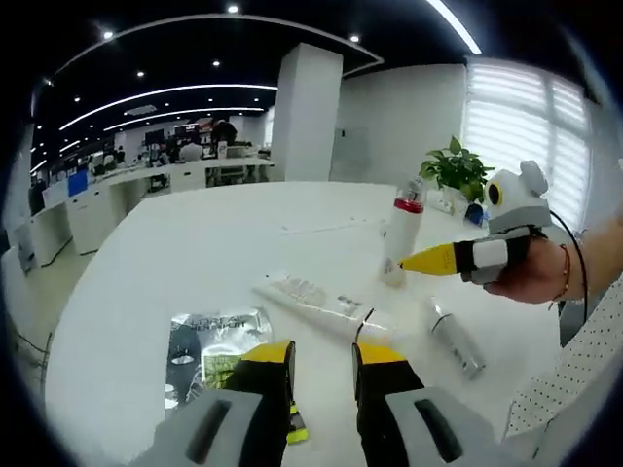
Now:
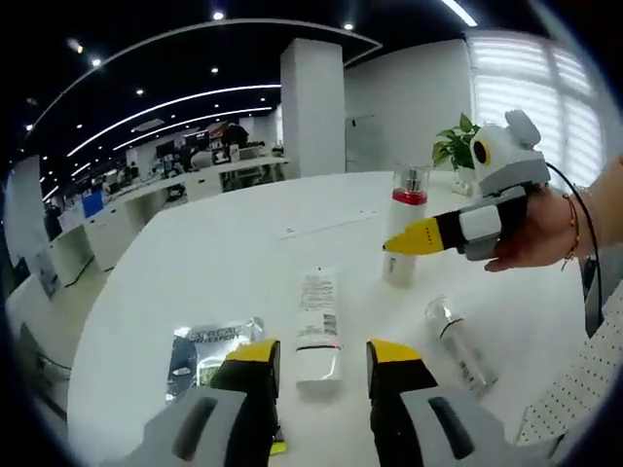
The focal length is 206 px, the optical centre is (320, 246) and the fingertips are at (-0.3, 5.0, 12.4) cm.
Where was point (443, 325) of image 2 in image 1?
[435, 319]
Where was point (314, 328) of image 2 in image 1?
[316, 320]
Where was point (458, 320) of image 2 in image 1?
[448, 315]
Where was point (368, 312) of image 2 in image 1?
[365, 308]
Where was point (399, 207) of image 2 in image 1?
[399, 221]
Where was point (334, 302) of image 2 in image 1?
[333, 298]
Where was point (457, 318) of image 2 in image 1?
[447, 313]
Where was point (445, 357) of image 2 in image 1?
[438, 346]
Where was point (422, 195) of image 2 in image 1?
[420, 212]
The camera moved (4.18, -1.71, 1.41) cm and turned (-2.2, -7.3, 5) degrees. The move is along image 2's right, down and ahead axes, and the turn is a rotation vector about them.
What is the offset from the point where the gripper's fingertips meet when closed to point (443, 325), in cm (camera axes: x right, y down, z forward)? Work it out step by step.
In image 1: (435, 319)
Lens distortion: significant, but it mostly cancels in the depth
Corrected for the turn = (435, 319) rotated by (2.2, 7.3, -5) degrees = (477, 304)
Shift in x = 477 - 443 = 34 px
Pixels from centre = 477 - 320 = 157 px
Depth = (focal length * move right - pixels from centre * move ahead) / shift = (206 * 4.18 - 157 * 1.41) / 34 = (861.08 - 221.37) / 34 = 639.71 / 34 = 18.8 cm
Right of the camera ~ 13.6 cm
Down from the camera ~ 8.8 cm
From the fingertips = (right, down, depth) - fingertips = (13.6, 8.8, 18.8) - (-0.3, 5.0, 12.4) = (13.9, 3.8, 6.4) cm
Between the fingers? no
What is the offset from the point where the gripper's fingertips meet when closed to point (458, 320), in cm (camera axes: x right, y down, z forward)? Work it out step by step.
In image 1: (448, 315)
Lens distortion: significant, but it mostly cancels in the depth
Corrected for the turn = (448, 315) rotated by (2.2, 7.3, -5) degrees = (492, 299)
Shift in x = 492 - 458 = 34 px
Pixels from centre = 492 - 320 = 172 px
Depth = (focal length * move right - pixels from centre * move ahead) / shift = (206 * 4.18 - 172 * 1.41) / 34 = (861.08 - 242.52) / 34 = 618.56 / 34 = 18.2 cm
Right of the camera ~ 15.3 cm
Down from the camera ~ 8.2 cm
From the fingertips = (right, down, depth) - fingertips = (15.3, 8.2, 18.2) - (-0.3, 5.0, 12.4) = (15.6, 3.2, 5.8) cm
Between the fingers? no
